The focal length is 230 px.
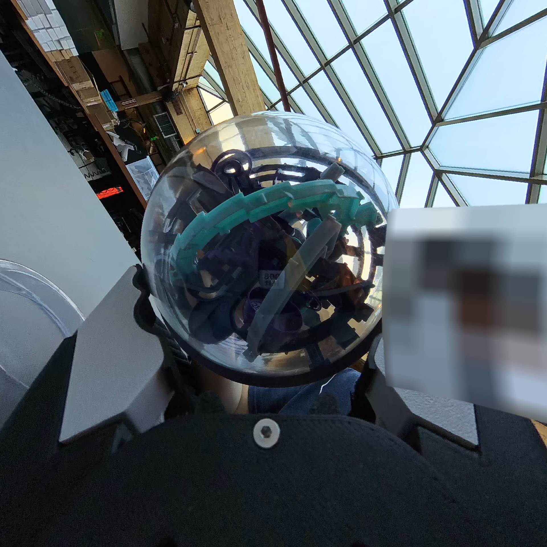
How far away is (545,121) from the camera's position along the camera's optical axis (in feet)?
8.94

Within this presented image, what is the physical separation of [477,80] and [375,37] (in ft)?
5.72

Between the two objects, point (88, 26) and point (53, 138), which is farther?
point (88, 26)

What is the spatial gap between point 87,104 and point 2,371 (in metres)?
5.38

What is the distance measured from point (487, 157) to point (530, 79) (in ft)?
3.55

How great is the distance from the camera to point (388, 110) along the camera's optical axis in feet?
15.55

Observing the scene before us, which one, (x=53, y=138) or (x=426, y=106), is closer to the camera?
(x=53, y=138)

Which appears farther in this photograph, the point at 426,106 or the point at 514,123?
the point at 426,106

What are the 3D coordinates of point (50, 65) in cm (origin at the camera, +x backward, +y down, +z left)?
(-243.4, -220.7, 236.4)

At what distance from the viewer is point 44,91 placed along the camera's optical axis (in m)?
3.03

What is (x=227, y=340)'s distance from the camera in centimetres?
10.6

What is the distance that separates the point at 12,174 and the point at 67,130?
650.8 centimetres

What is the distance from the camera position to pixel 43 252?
19.5 cm

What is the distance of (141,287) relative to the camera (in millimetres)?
112

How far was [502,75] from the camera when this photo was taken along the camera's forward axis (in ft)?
9.95

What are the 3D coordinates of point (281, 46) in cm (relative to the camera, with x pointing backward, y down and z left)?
(-489.4, -483.9, -17.3)

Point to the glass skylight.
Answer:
[444,89]

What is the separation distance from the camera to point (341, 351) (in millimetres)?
111

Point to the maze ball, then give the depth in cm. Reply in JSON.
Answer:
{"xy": [266, 248], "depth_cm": 10.0}
